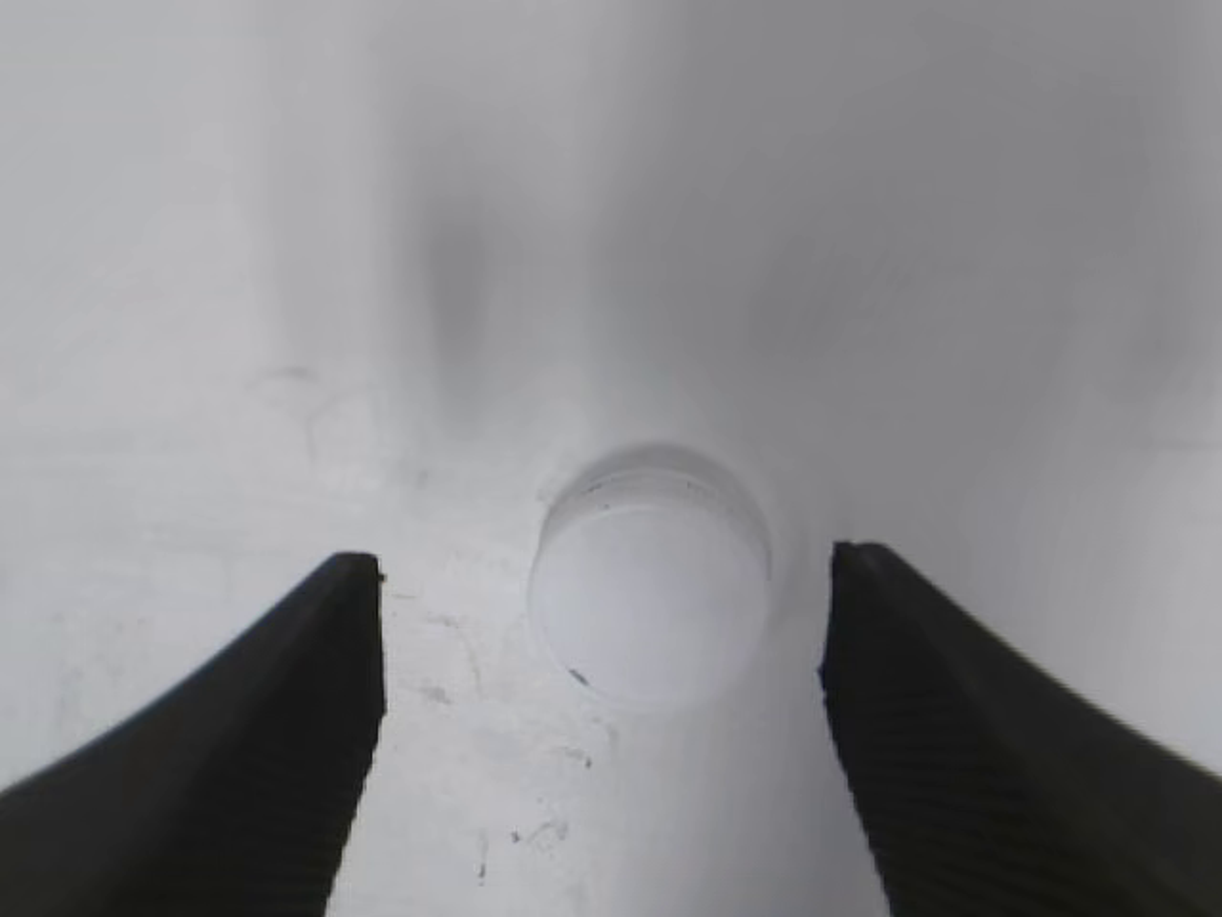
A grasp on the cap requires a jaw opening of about 39 mm.
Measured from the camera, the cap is 156 mm away.
